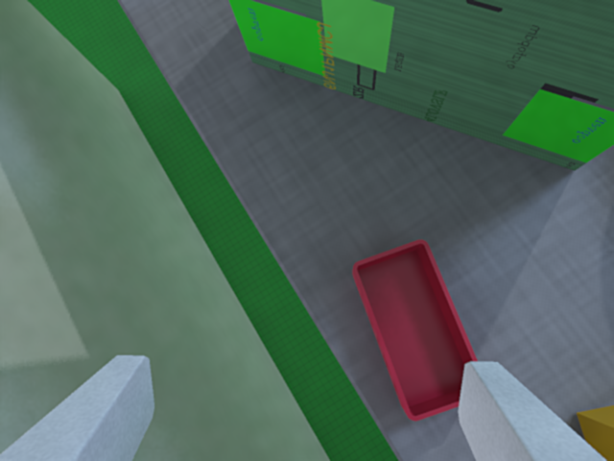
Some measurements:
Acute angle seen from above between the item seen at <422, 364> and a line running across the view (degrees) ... 71°
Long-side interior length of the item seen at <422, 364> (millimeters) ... 69 mm
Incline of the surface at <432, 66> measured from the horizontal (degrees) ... 90°
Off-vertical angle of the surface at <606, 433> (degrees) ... 0°
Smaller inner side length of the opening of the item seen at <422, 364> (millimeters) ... 33 mm
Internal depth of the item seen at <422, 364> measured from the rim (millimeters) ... 20 mm
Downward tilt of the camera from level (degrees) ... 77°
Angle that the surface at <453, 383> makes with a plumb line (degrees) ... 90°
